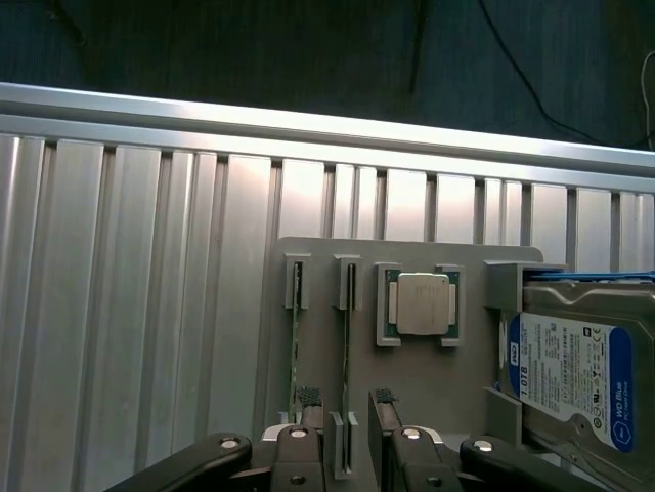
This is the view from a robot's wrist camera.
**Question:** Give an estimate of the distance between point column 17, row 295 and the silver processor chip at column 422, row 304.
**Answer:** Approx. 28 centimeters.

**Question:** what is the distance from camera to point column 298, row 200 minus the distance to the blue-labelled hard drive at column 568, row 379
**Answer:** Approx. 7 centimeters.

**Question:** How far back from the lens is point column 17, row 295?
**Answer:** Approx. 27 centimeters.

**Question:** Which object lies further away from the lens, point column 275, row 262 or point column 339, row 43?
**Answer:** Point column 339, row 43.

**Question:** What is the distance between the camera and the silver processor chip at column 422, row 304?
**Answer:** Approx. 28 centimeters.

